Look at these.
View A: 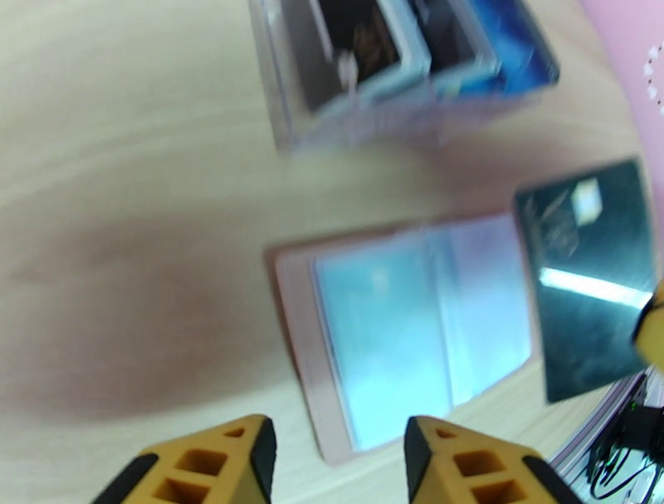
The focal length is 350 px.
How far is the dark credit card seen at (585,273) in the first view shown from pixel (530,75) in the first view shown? about 9.2 cm
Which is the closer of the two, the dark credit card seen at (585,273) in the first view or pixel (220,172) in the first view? the dark credit card seen at (585,273) in the first view
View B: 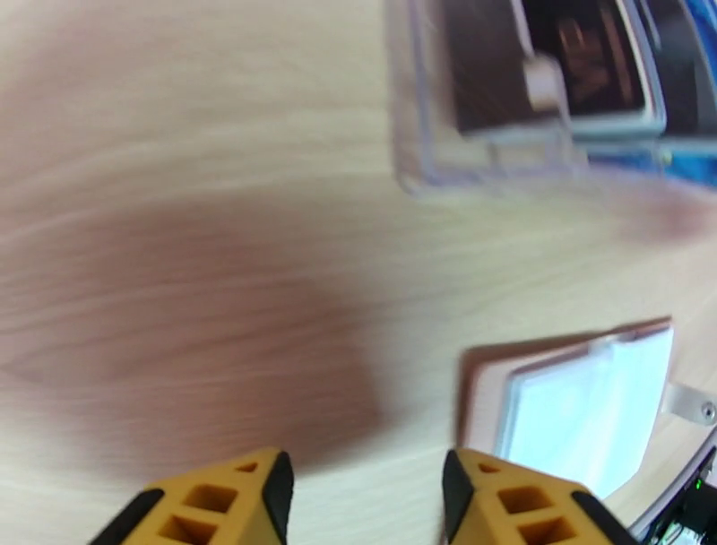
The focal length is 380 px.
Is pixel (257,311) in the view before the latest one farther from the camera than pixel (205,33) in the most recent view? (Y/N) Y
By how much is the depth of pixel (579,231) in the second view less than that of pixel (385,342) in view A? 3.5 cm
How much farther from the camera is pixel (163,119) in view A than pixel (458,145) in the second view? 2.7 cm
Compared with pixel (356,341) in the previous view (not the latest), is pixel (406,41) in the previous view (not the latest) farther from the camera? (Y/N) N
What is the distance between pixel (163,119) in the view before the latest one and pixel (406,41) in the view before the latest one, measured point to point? about 10.7 cm
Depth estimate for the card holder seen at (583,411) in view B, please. about 13.0 cm
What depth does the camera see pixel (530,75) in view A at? about 12.0 cm
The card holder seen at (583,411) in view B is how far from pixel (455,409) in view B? about 6.6 cm
